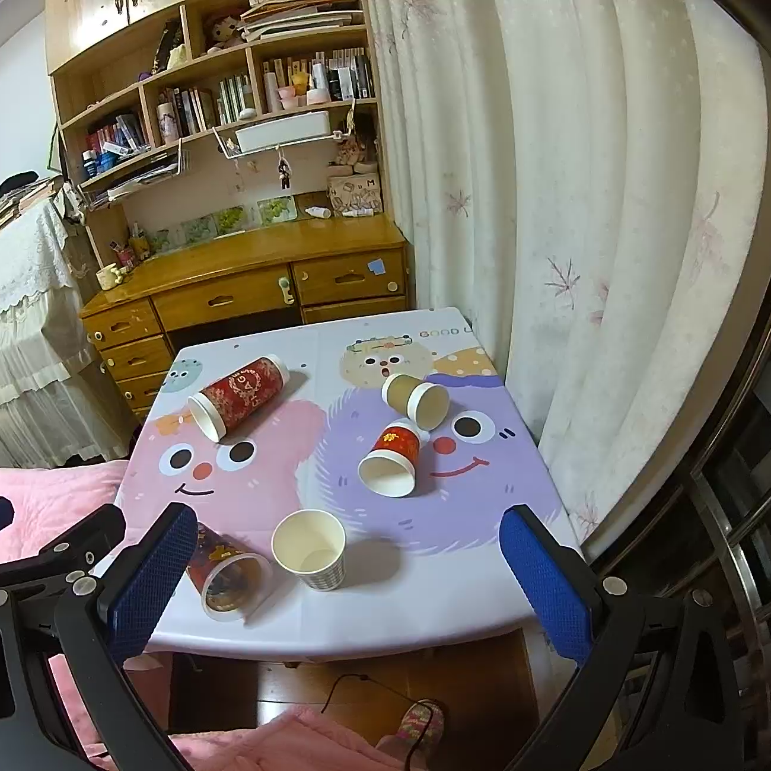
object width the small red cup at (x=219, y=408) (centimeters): 7.5
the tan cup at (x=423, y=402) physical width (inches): 2.3
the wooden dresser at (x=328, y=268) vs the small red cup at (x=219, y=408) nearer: small red cup
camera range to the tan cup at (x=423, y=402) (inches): 20.5
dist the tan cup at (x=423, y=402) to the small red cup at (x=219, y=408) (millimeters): 318
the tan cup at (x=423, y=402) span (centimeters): 10.9
